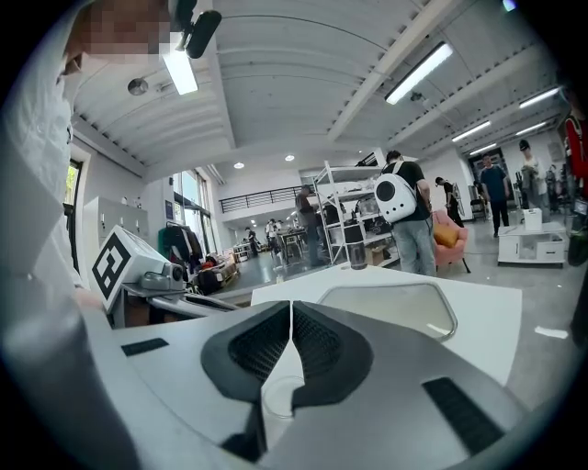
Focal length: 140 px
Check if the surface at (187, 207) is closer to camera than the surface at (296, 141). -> no
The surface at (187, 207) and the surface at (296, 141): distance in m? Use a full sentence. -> The actual distance between the surface at (187, 207) and the surface at (296, 141) is close to 4.33 metres.
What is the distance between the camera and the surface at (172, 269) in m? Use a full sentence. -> The depth at the surface at (172, 269) is 0.14 metres.
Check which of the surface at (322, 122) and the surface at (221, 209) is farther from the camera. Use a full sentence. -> Between the surface at (322, 122) and the surface at (221, 209), the more distant from the lens is the surface at (221, 209).
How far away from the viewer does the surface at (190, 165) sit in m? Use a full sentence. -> The z-distance from the camera to the surface at (190, 165) is 2.10 metres.
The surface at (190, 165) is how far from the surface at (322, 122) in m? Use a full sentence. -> The vector from the surface at (322, 122) to the surface at (190, 165) has a length of 2.64 metres.
